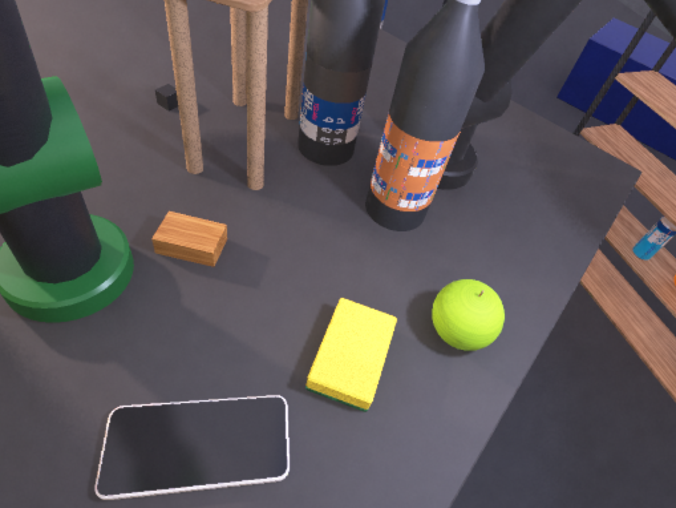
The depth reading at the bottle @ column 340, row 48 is 563 mm.
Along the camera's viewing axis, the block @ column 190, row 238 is 554 mm out.
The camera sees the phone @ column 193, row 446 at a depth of 435 mm.
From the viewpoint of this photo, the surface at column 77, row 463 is 424 mm away.
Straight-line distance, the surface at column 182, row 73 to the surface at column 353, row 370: 379 mm.
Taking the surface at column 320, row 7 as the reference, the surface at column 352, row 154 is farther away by 187 mm.
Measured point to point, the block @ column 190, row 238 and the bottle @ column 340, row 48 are 288 mm apart.
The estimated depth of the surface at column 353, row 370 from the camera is 479 mm.
